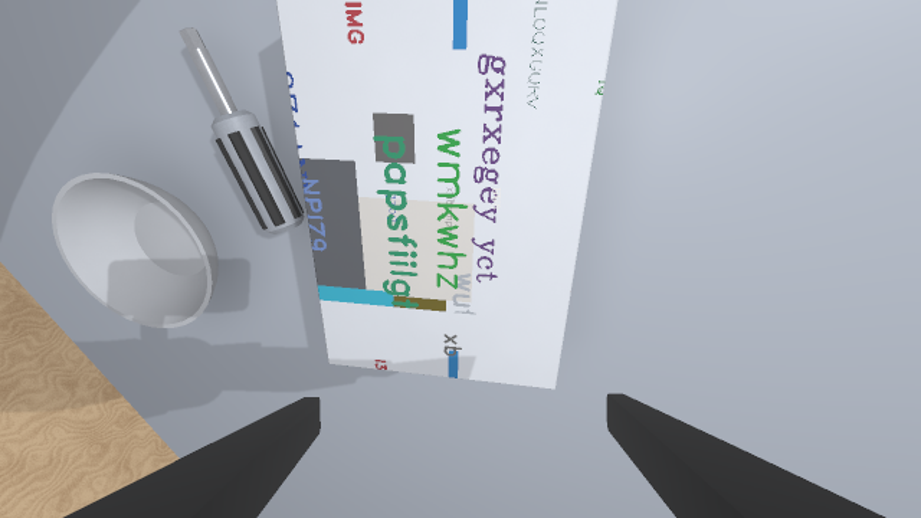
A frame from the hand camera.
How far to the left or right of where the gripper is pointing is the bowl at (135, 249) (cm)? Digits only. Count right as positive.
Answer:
-22.8
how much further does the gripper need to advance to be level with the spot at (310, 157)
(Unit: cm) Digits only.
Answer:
5.0
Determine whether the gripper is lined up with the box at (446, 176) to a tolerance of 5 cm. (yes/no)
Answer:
No.
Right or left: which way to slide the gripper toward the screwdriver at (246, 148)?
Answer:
left
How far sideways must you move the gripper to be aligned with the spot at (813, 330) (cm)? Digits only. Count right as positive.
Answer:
21.1
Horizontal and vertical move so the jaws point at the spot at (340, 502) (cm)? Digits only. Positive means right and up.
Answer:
-11.5, -18.0
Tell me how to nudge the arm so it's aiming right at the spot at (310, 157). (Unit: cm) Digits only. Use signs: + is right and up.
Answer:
-7.4, 10.3
